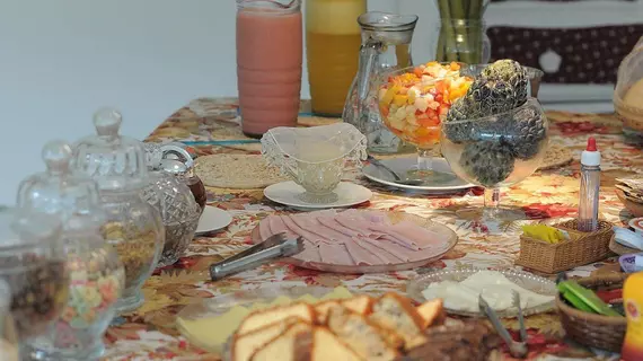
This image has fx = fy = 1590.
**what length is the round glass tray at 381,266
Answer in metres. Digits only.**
0.29

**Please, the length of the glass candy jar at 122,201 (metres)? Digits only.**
0.24

